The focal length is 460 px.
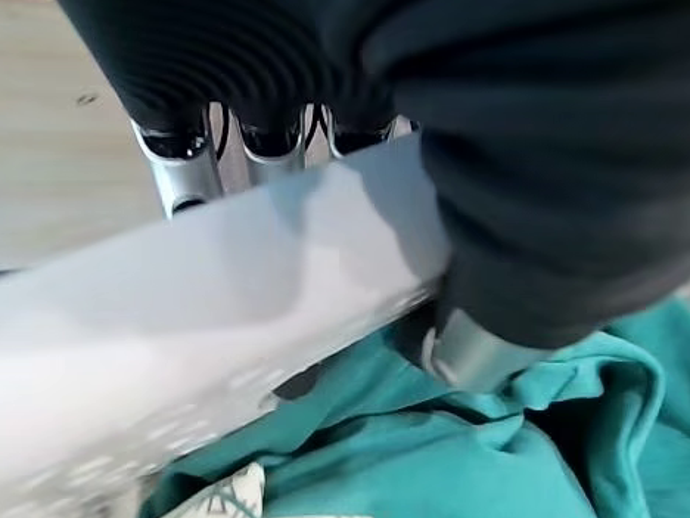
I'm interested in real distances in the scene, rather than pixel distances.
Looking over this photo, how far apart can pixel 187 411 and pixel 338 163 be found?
0.145ft

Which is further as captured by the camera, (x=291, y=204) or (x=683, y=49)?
(x=291, y=204)

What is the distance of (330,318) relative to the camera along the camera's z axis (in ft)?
0.226

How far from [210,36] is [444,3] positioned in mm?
33

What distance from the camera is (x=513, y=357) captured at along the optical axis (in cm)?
7.8

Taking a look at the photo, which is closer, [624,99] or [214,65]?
[624,99]

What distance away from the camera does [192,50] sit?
69 mm

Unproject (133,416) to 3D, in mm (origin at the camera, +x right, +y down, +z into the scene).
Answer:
(-29, 21, 59)

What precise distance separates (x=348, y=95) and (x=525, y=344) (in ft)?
0.161

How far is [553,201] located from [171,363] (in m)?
0.051

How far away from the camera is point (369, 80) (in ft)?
0.225

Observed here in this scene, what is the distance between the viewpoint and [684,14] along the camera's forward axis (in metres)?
0.044

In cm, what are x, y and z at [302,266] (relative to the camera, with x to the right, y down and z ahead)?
(-0.6, 0.1, 6.7)

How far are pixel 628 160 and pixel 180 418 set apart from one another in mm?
65

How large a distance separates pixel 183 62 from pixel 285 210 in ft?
0.087

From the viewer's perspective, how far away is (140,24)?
0.064 meters

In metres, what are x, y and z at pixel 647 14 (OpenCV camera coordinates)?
(0.027, -0.021, 0.045)

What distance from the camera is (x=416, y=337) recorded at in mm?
98

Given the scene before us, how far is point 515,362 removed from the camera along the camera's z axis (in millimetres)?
79

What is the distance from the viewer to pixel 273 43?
2.69 inches
